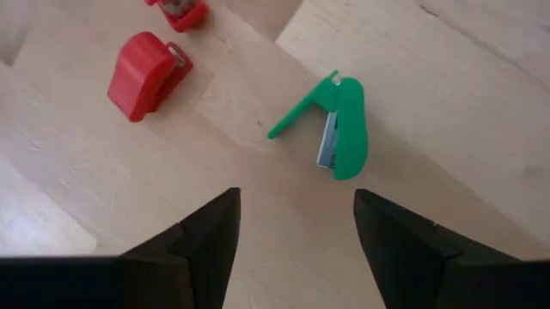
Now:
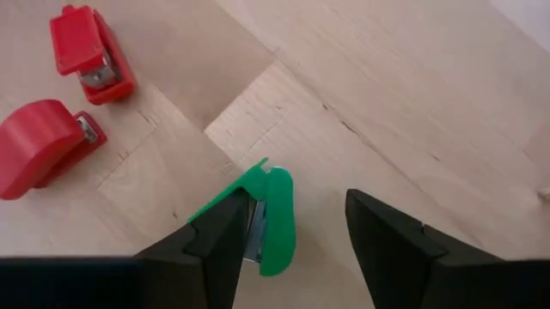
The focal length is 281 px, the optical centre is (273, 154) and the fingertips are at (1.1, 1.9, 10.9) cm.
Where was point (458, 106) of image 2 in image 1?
out of view
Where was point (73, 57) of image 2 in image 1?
out of view
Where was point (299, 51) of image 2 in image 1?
out of view
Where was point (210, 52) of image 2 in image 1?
out of view
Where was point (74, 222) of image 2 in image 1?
[182, 137]
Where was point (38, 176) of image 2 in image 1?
[149, 101]
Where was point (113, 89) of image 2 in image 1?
[190, 14]
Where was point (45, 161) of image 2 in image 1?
[152, 88]
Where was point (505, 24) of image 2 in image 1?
out of view
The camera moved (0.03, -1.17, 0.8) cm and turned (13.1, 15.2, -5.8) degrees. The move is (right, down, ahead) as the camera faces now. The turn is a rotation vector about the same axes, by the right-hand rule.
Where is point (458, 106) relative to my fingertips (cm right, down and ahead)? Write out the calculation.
Same point in image 1: out of view, so can't triangulate
Estimated depth ≈ 12.0 cm
Right of the camera = (x - centre x) * depth / focal length = (458 - 273) * 12.0 / 281 = 7.9 cm
Down from the camera = (y - centre y) * depth / focal length = (106 - 154) * 12.0 / 281 = -2.0 cm
From the fingertips = (right, down, depth) - fingertips = (7.9, -2.0, 12.0) - (1.1, 1.9, 10.9) = (6.8, -3.9, 1.1) cm
If I closed now, would that point be between the fingertips? no
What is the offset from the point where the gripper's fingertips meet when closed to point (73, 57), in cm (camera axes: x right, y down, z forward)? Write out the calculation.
Same point in image 1: out of view, so can't triangulate
Estimated depth ≈ 9.2 cm
Right of the camera = (x - centre x) * depth / focal length = (73 - 273) * 9.2 / 281 = -6.5 cm
Down from the camera = (y - centre y) * depth / focal length = (57 - 154) * 9.2 / 281 = -3.2 cm
From the fingertips = (right, down, depth) - fingertips = (-6.5, -3.2, 9.2) - (1.1, 1.9, 10.9) = (-7.6, -5.1, -1.7) cm
If I closed now, would that point be between the fingertips? no
